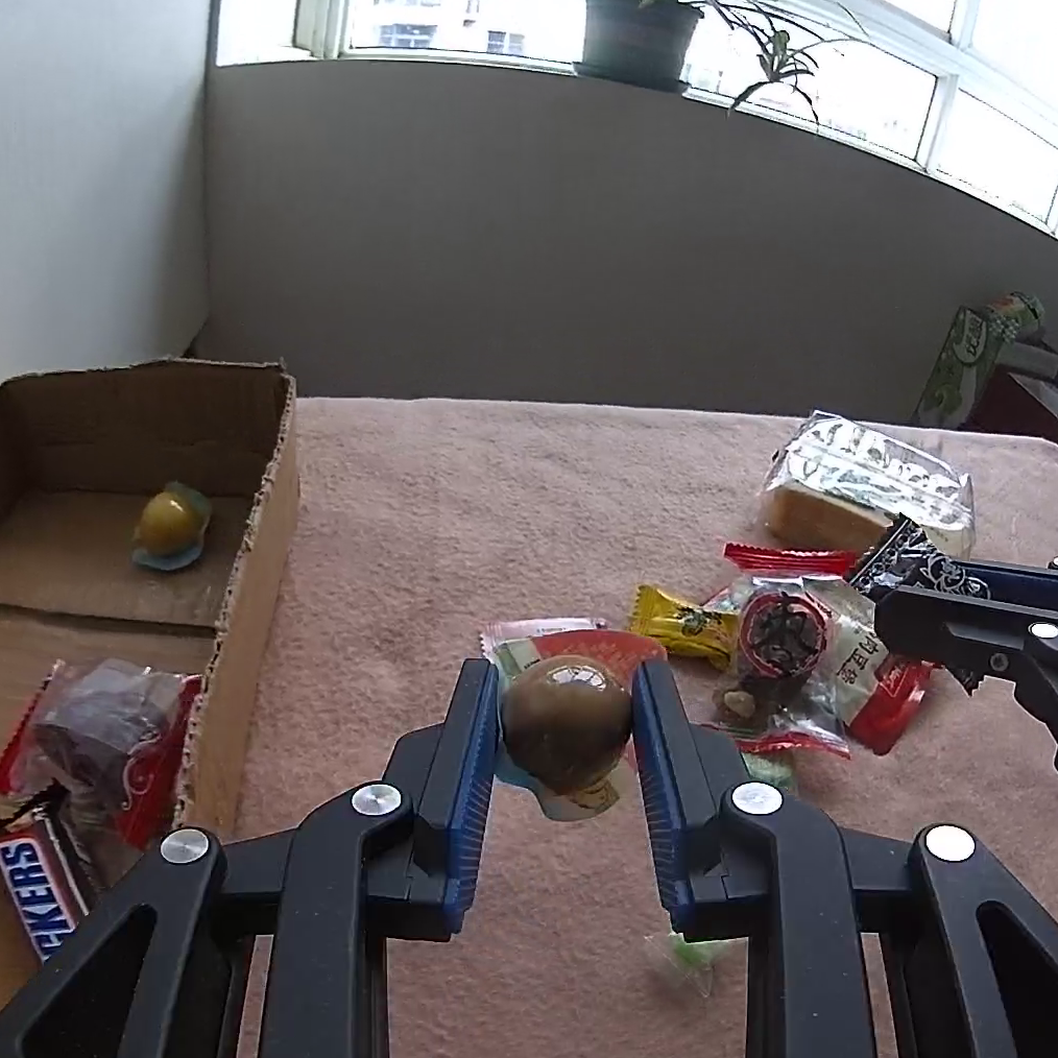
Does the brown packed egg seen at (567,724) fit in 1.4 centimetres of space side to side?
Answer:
Nope.
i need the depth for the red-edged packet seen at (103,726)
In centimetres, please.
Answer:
Approximately 13 centimetres.
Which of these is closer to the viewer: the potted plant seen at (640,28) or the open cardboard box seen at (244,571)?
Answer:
The open cardboard box is nearer the lens.
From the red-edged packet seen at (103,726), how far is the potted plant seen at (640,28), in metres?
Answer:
Estimated: 0.79 metres.
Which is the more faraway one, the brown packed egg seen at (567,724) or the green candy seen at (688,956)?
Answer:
Probably the green candy.
